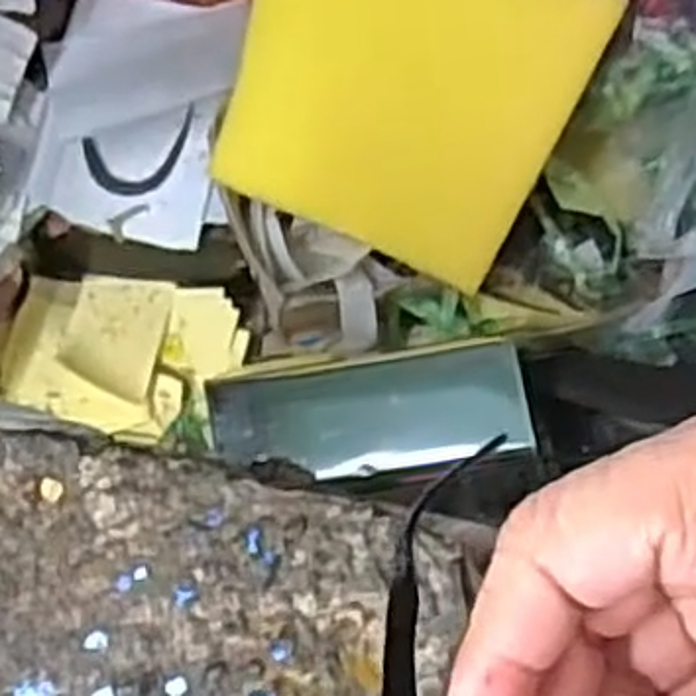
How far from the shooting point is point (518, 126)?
842mm

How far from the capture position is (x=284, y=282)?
91.6 cm

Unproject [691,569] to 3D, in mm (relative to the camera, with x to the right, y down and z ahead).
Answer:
(59, 38, 200)

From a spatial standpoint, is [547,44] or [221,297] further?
[221,297]

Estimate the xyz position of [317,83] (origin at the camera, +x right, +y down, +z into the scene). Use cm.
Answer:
(-2.1, -18.5, 85.6)

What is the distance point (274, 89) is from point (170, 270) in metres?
0.249

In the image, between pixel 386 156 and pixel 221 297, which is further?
pixel 221 297

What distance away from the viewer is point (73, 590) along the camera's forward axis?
453 millimetres

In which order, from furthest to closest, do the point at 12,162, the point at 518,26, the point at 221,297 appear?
the point at 221,297 → the point at 12,162 → the point at 518,26

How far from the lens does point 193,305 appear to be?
1045 millimetres

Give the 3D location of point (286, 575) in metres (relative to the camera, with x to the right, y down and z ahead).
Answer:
(-0.023, 0.085, 0.440)

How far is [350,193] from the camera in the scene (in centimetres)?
88.6

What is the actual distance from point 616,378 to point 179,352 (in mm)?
368

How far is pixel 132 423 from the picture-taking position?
99.7cm

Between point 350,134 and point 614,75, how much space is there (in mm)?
189

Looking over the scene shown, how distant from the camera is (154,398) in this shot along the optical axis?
3.297ft

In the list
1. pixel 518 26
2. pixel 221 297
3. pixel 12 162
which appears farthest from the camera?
pixel 221 297

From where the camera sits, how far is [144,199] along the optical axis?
3.196ft

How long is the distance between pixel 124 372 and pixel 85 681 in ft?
1.941

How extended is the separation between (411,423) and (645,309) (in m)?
0.223

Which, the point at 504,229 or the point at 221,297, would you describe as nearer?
the point at 504,229

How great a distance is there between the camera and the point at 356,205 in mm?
888

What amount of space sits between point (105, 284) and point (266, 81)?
11.27 inches
